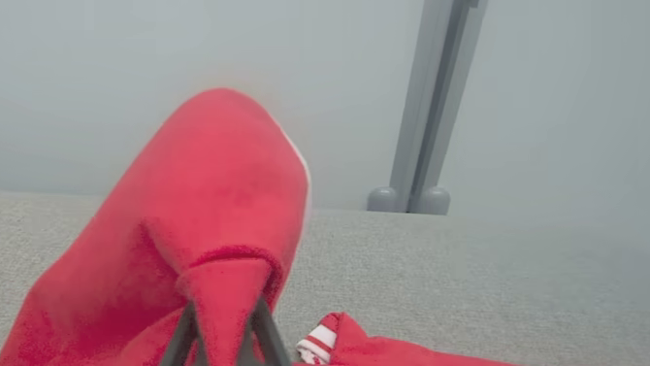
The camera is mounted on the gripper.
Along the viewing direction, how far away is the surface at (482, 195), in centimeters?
Approximately 75.4 centimeters.
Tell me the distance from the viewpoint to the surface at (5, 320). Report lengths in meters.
Roughly 0.243 meters.
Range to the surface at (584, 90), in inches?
I'd say 27.0 inches.
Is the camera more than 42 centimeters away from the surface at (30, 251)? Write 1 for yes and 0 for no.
0
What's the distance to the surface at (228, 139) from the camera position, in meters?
Somewhere near 0.121 meters.
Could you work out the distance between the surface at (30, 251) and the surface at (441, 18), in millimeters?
The distance is about 530 millimeters.
